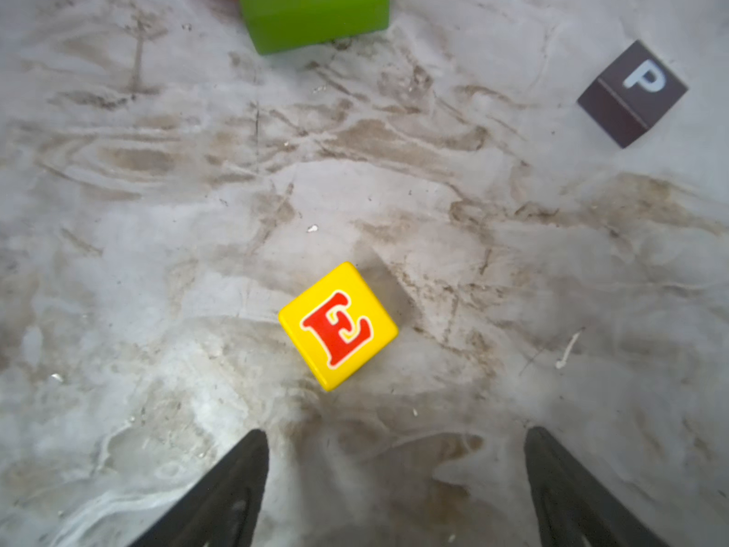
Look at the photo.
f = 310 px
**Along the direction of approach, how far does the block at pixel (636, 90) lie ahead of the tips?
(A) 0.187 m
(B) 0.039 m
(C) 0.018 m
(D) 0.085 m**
(D) 0.085 m

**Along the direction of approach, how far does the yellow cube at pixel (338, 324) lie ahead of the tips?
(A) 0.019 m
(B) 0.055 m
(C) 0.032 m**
(A) 0.019 m

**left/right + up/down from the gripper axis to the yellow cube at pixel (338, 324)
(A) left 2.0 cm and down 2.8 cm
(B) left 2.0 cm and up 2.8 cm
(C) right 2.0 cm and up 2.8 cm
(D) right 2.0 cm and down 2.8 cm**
(B) left 2.0 cm and up 2.8 cm

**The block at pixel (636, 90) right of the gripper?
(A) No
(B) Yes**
(B) Yes

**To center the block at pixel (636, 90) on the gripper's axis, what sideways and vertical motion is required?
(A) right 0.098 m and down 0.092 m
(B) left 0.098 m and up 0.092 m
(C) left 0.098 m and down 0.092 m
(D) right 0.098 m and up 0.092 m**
(D) right 0.098 m and up 0.092 m

